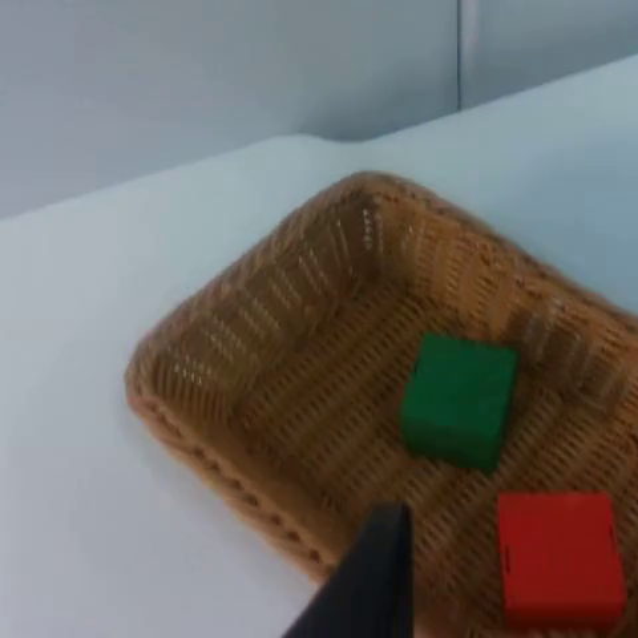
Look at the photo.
Prompt: The green cube at (457, 398) — depth? Tell me briefly.
Response: That's 39.0 cm.

Prompt: Estimate, in the real 3D scene, the distance from the green cube at (457, 398) to the red cube at (561, 561). Tell me briefly.
Response: Just about 29.7 cm.

Prompt: 3 cm wide hole, the green cube at (457, 398) pass or not
Yes or no?
Response: No.

Prompt: What's the z-distance of the red cube at (561, 561) from the camera? Tell me briefly.
Response: That's 9.2 cm.

